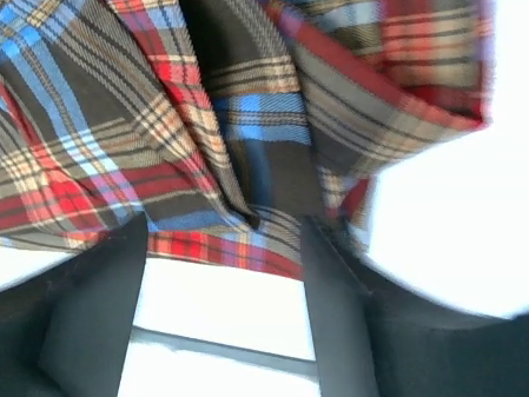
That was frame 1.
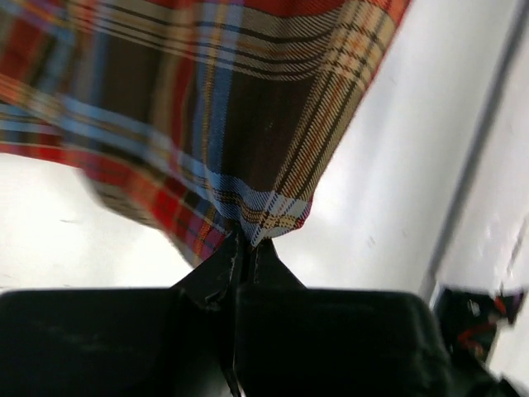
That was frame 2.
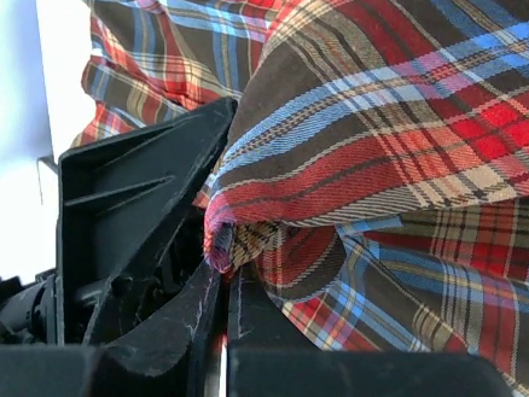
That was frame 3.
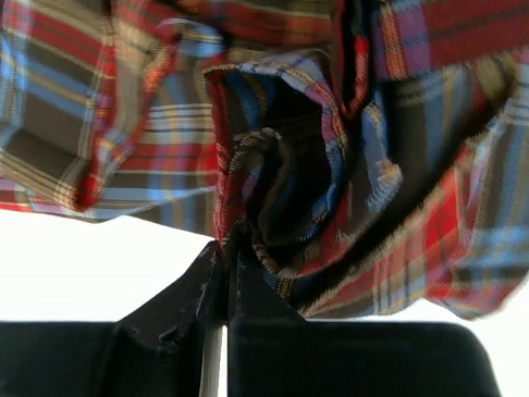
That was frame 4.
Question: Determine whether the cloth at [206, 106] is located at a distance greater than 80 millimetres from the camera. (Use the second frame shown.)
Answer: yes

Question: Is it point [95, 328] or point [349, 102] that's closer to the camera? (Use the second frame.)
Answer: Looks like point [95, 328].

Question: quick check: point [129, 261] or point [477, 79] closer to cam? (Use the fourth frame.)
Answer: Closer: point [477, 79]

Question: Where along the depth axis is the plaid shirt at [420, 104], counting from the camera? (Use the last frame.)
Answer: Close to 129 millimetres.

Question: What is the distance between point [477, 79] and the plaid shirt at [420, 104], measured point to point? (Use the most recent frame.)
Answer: Somewhere around 22 millimetres.

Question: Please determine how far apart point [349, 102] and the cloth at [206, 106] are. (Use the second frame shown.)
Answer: My estimate is 73 millimetres.

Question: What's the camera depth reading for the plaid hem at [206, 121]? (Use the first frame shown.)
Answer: Roughly 174 millimetres from the viewpoint.

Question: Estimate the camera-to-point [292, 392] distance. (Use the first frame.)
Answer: 301 millimetres or so.

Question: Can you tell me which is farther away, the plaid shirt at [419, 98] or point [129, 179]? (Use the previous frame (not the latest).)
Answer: That would be point [129, 179].

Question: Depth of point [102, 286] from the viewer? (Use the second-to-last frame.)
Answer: About 177 millimetres.

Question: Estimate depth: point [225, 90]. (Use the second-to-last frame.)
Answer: I'd estimate 395 millimetres.

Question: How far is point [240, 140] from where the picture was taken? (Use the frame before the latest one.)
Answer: Maybe 143 millimetres.

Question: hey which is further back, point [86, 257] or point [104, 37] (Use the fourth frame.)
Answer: Point [86, 257] is further away.

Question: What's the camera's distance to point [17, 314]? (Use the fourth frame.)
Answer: The camera is 328 millimetres from point [17, 314].

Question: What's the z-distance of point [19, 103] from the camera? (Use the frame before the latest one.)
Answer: It's roughly 732 millimetres from the lens.

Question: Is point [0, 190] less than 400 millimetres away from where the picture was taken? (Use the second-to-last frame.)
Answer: no

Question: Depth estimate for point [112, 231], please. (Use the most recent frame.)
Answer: Roughly 291 millimetres from the viewpoint.

